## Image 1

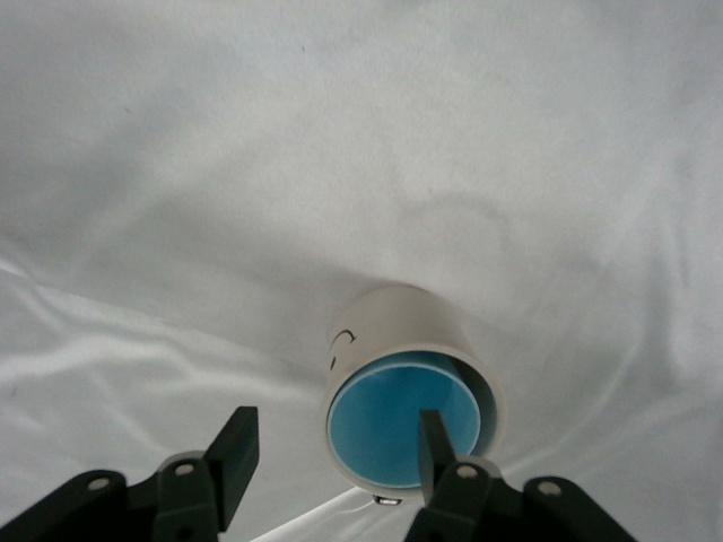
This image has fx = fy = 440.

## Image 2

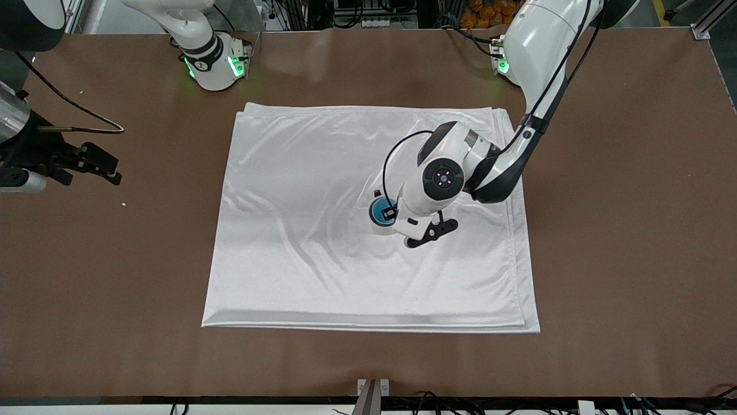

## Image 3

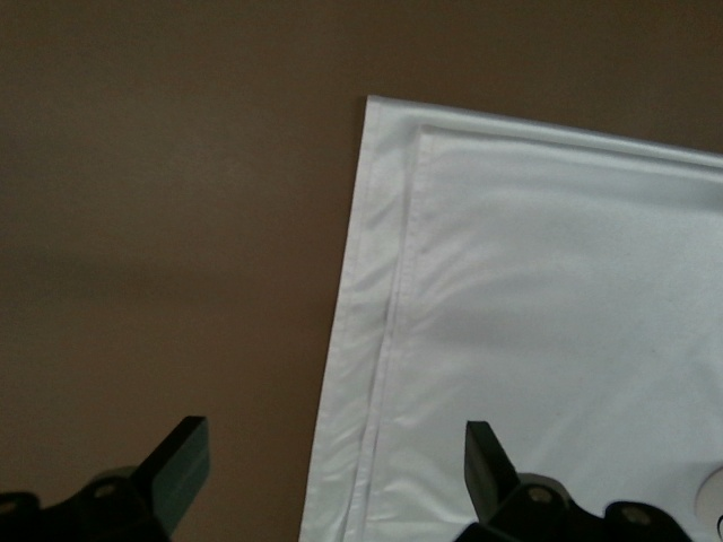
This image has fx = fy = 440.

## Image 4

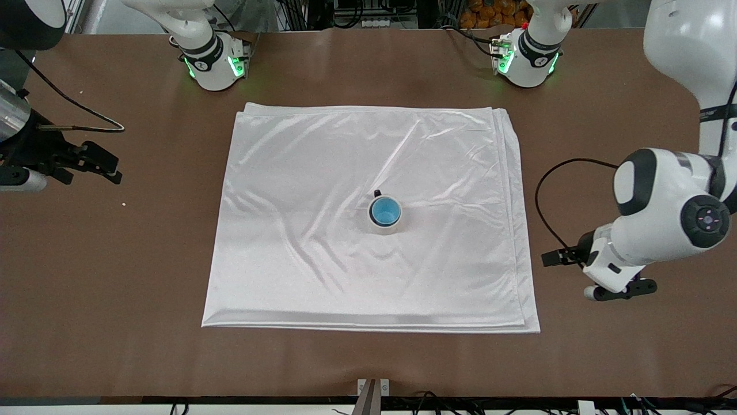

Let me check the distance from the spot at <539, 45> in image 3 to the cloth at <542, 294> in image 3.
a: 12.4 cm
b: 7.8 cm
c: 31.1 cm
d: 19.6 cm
d
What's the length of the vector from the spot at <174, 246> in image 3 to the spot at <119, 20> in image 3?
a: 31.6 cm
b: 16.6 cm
b
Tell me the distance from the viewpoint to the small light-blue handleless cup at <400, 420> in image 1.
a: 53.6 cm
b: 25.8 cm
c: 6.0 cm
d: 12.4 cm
b
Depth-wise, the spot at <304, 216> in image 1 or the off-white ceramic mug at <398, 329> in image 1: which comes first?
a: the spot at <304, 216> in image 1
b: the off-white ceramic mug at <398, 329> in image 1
b
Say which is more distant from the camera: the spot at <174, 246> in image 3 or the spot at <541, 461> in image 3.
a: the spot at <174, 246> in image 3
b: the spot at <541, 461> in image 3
b
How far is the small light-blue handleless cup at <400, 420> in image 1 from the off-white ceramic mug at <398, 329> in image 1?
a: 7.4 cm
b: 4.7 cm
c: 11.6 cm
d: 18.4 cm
a
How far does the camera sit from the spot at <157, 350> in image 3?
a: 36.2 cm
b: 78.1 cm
a
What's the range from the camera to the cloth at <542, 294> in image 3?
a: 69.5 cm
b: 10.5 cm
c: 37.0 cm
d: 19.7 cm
c
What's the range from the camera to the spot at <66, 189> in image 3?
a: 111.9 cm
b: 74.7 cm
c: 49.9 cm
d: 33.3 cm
d
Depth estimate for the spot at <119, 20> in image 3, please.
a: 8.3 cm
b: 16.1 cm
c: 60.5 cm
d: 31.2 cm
d
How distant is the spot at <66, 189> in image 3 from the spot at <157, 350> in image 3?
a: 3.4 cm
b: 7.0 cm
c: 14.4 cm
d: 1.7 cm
c
